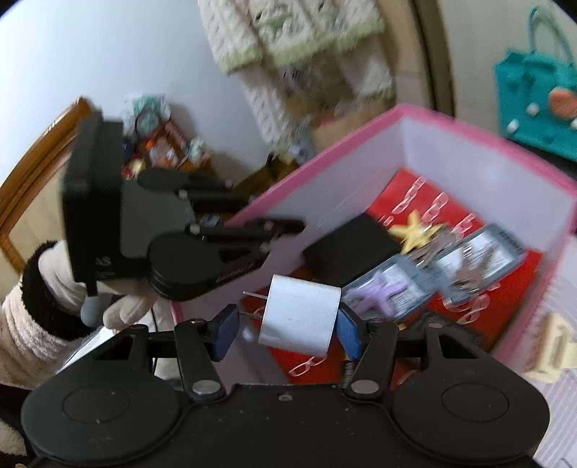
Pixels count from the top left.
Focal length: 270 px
Of the spot at pixel 126,277 and the spot at pixel 255,129, the more distant from the viewpoint is the spot at pixel 255,129.
In the comparison between the spot at pixel 99,73 and the spot at pixel 110,240, the closer to the camera is the spot at pixel 110,240.
Between the spot at pixel 189,103 and the spot at pixel 111,323, the more distant from the lens is the spot at pixel 189,103.
Seen from the camera, the spot at pixel 265,217 lies at a depth of 8.9 inches.
